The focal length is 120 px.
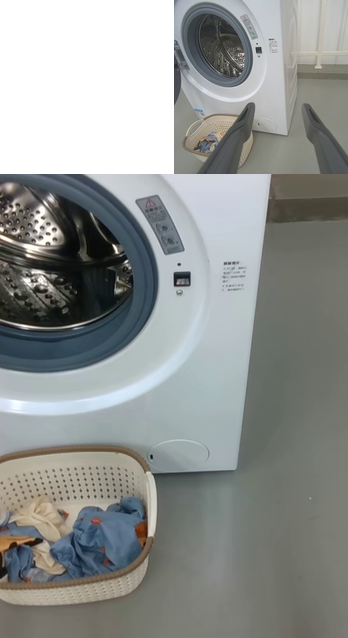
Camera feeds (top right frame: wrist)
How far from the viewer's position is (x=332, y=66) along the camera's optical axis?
1168mm

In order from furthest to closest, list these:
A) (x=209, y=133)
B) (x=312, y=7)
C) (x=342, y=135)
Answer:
1. (x=312, y=7)
2. (x=209, y=133)
3. (x=342, y=135)

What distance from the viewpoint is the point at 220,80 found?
60.6 centimetres

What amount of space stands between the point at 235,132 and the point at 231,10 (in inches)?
17.36

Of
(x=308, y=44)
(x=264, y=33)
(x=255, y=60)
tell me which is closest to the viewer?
(x=264, y=33)

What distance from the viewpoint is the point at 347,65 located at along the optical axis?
1162 mm

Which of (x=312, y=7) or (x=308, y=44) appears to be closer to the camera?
(x=312, y=7)

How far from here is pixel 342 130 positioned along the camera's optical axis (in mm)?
593

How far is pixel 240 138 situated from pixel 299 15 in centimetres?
124.0

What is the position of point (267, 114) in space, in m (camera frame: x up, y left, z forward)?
(-0.130, -0.032, 0.573)

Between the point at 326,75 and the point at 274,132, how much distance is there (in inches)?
31.88

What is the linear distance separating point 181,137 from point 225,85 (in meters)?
0.444

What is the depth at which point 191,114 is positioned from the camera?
37.36 inches

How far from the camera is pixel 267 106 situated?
1.799 feet

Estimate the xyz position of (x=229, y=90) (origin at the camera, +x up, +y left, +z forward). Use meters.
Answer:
(-0.015, 0.149, 0.605)

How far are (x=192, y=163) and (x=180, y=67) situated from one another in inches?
17.96

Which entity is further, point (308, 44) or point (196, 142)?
point (308, 44)

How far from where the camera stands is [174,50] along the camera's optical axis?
55.7 centimetres

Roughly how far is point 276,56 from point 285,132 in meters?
0.387

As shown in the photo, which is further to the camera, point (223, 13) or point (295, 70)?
point (295, 70)

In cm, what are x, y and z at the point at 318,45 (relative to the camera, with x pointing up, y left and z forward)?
(39.0, -53.8, 107.3)

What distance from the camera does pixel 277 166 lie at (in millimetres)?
507

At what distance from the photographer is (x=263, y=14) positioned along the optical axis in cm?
36.0
